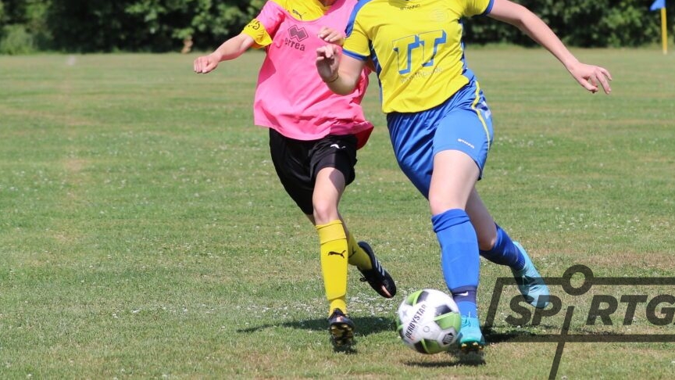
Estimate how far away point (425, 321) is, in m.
10.01
